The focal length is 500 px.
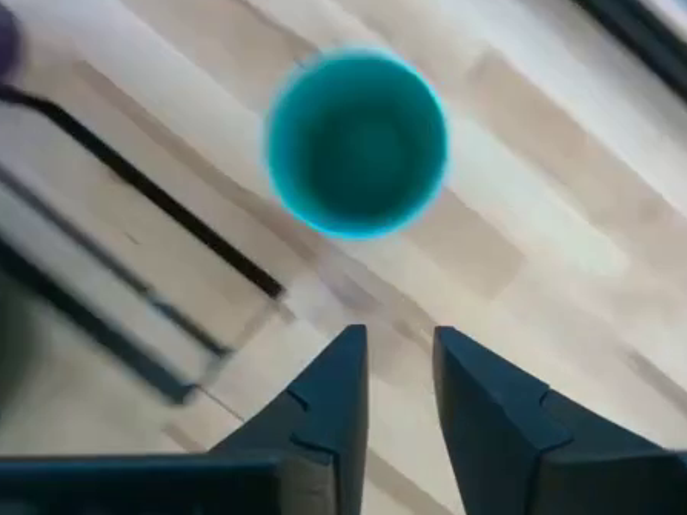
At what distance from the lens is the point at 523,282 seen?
0.34 m

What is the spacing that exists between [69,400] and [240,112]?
0.786 ft

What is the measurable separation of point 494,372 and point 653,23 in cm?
32.6

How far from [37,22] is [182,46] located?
9.8 centimetres

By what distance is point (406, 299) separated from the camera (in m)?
0.34

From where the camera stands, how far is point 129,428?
14.42 inches

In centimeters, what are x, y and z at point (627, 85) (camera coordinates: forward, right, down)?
(32.0, 18.7, -11.3)

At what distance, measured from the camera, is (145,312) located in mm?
357

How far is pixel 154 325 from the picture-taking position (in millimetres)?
357

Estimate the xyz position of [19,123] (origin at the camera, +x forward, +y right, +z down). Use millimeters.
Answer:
(349, -220, -91)

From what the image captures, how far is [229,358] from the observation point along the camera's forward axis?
1.168 ft

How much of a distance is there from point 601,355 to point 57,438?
15.58 inches

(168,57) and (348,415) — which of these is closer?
(348,415)

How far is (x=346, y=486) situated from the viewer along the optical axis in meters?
0.06

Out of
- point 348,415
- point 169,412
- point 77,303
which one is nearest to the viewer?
point 348,415

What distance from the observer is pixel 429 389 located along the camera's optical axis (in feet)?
1.15

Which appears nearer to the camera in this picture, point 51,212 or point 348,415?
point 348,415

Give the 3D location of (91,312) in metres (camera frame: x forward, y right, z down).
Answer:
(0.170, -0.084, 0.019)

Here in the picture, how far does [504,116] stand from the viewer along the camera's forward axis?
1.073ft

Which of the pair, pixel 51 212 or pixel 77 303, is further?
pixel 51 212

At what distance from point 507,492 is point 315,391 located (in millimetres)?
31

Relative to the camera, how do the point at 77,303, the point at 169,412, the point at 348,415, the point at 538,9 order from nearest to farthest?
1. the point at 348,415
2. the point at 77,303
3. the point at 538,9
4. the point at 169,412

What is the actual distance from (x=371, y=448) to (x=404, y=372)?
0.06 meters
